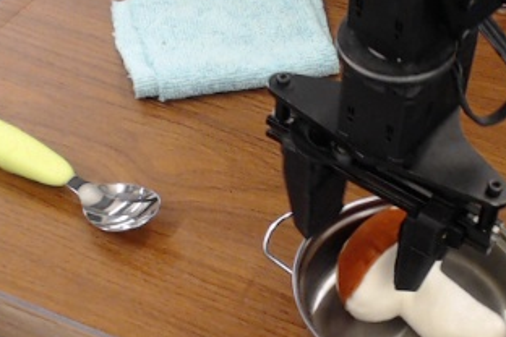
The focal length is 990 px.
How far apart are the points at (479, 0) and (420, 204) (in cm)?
8.6
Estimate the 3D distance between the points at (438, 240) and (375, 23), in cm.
8.8
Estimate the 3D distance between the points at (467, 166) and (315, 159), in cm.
5.9
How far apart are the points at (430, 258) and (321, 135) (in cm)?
6.2
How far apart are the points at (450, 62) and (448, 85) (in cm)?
2.9
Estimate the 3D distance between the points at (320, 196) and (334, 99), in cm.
4.4
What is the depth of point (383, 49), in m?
0.315
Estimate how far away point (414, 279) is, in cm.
37.7
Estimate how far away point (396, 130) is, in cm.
33.5
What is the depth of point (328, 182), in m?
0.394
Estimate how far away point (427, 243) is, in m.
0.357
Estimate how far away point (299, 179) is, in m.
0.382
